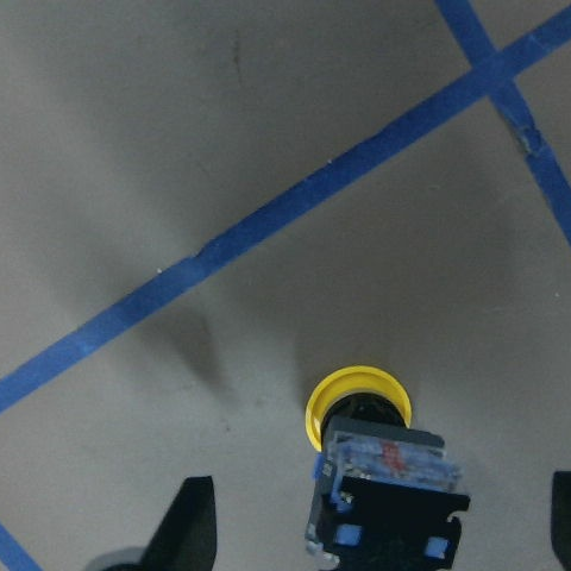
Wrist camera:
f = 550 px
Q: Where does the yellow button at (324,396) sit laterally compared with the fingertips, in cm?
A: left by 1.7 cm
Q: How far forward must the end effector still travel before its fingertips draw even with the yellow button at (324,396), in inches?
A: about 1.6 in
